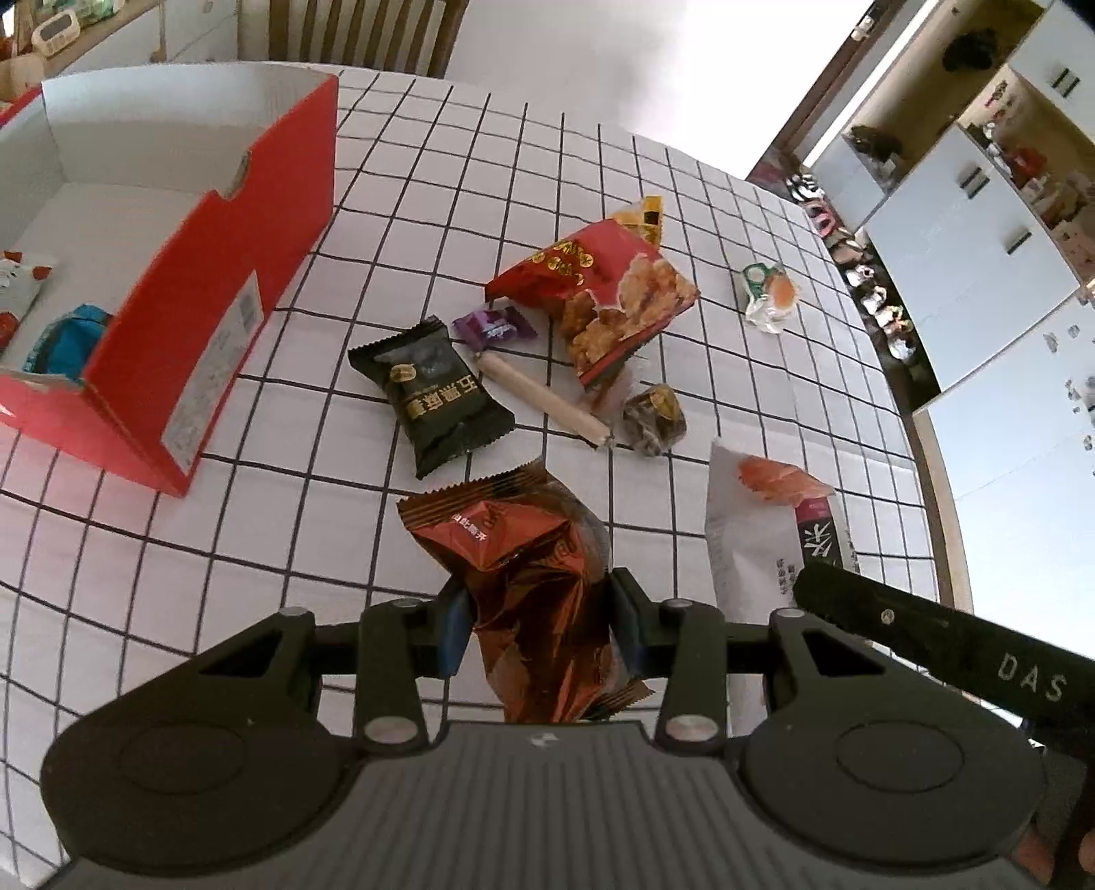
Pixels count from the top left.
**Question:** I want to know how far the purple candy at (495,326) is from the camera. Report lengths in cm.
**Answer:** Around 27.1 cm.

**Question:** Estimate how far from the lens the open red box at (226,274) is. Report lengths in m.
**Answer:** Around 0.178 m.

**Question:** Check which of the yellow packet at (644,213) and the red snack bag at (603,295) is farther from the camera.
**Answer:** The yellow packet.

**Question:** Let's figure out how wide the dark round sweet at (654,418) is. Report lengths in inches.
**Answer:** Around 1.3 in.

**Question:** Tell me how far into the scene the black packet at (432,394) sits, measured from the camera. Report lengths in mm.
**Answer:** Around 226 mm.

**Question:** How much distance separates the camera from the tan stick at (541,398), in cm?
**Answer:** Around 26.6 cm.

